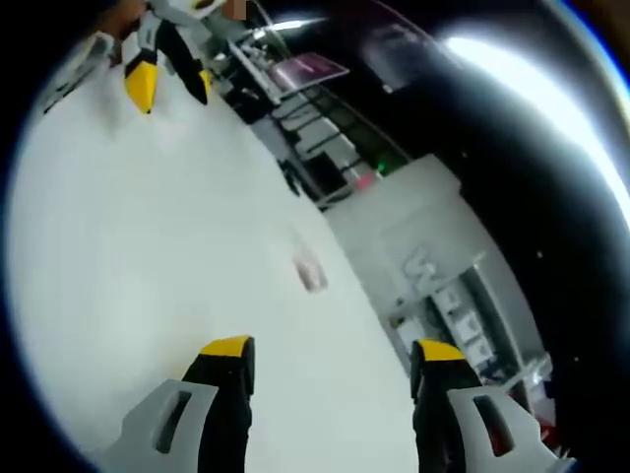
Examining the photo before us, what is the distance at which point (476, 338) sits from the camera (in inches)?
61.27

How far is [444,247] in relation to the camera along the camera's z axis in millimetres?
2549

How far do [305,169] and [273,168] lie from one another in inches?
74.12

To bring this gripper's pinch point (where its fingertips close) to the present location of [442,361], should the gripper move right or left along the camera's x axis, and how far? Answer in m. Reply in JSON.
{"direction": "right", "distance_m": 0.043}

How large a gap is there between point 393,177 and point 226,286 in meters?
3.14

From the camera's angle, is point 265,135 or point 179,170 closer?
point 179,170

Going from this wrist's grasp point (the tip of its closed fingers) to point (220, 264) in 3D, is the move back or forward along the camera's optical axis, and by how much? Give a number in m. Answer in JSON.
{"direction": "forward", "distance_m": 0.048}

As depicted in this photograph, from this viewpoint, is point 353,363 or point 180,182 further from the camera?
point 353,363

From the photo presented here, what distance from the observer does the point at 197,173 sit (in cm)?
20.4

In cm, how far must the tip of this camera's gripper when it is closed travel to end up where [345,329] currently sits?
31.1

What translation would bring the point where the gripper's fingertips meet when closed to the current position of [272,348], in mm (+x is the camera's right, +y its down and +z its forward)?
(-65, 43, 49)

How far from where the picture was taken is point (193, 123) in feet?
0.78

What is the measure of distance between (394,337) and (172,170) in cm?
237.2

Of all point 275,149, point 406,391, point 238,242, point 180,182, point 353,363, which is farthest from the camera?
point 275,149

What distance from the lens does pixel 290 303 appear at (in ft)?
0.89

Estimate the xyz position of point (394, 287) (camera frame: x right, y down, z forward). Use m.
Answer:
(0.859, 0.556, 2.608)

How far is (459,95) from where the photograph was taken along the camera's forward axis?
176.7cm

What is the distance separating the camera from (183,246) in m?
0.14

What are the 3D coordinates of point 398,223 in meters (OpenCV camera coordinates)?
(0.951, -0.295, 2.741)

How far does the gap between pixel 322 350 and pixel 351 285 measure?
0.54 meters

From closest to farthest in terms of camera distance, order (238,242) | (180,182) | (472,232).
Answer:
1. (180,182)
2. (238,242)
3. (472,232)

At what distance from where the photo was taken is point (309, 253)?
19.22 inches

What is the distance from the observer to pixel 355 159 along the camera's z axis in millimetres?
3785

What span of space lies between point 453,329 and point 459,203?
1.89 m

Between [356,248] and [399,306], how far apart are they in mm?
968

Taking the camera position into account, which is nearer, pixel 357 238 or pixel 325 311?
pixel 325 311

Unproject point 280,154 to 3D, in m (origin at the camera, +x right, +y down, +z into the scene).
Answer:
(-0.545, -1.017, 2.149)
